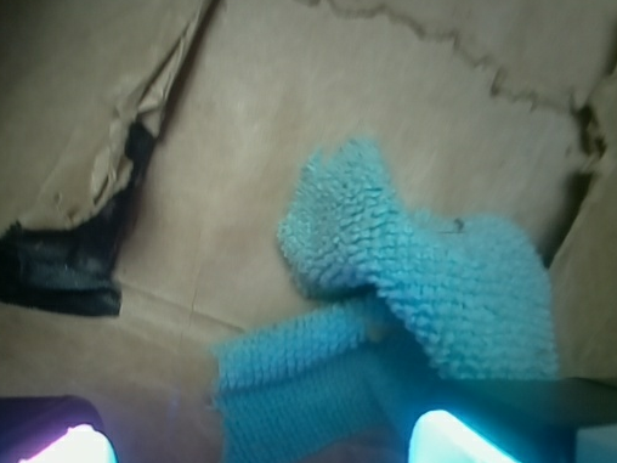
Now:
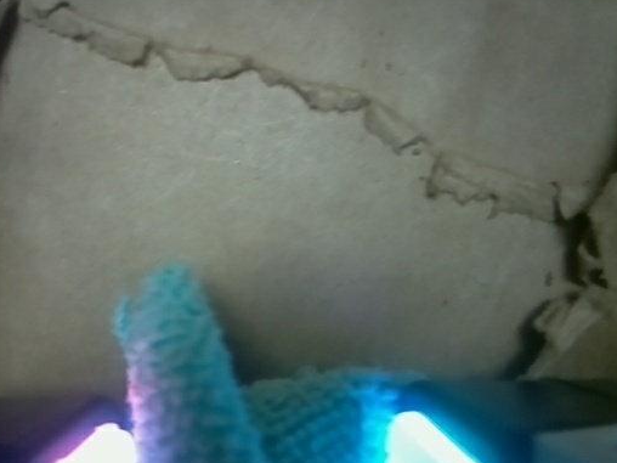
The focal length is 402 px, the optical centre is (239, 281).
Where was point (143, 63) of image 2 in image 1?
[317, 3]
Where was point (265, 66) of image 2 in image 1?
[393, 9]
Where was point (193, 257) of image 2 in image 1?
[340, 124]
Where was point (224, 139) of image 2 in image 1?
[365, 51]
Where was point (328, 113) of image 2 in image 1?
[431, 40]
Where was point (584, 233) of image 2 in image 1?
[590, 119]
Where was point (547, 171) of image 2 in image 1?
[565, 83]
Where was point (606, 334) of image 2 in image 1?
[606, 188]
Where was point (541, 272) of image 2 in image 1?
[563, 146]
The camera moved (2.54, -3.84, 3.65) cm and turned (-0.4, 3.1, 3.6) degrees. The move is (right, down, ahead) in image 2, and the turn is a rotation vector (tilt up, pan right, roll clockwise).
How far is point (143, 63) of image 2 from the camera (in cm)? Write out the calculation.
Match in image 1: (317, 3)
Lens distortion: too large to triangulate
Estimated depth ≈ 6.2 cm
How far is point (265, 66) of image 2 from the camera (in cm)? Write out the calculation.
Match in image 1: (393, 9)
Lens distortion: too large to triangulate
Estimated depth ≈ 6.2 cm
